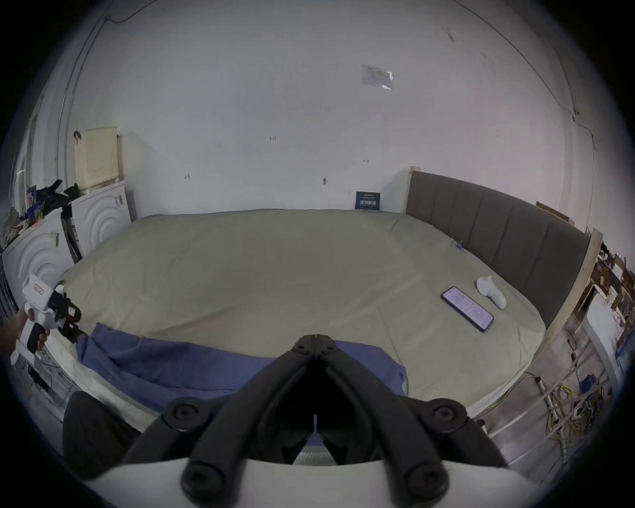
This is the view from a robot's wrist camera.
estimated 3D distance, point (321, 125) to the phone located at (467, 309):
119.2 cm.
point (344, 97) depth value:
91.1 cm.
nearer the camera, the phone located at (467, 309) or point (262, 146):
The phone located at (467, 309).
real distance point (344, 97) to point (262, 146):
61.3 cm.
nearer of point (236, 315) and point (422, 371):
Point (422, 371).
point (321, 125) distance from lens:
100.0 cm.
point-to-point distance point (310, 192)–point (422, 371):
114.2 cm.
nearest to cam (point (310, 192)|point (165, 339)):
Point (165, 339).
